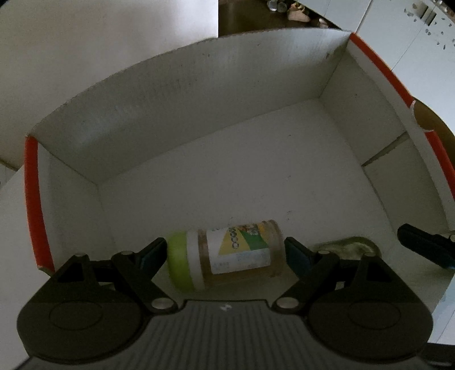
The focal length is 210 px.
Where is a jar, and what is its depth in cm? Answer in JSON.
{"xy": [227, 253], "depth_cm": 13.4}
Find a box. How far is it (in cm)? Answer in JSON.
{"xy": [176, 91], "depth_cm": 13.7}
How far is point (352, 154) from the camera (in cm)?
21.1
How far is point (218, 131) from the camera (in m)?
0.211
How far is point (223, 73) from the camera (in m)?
0.140
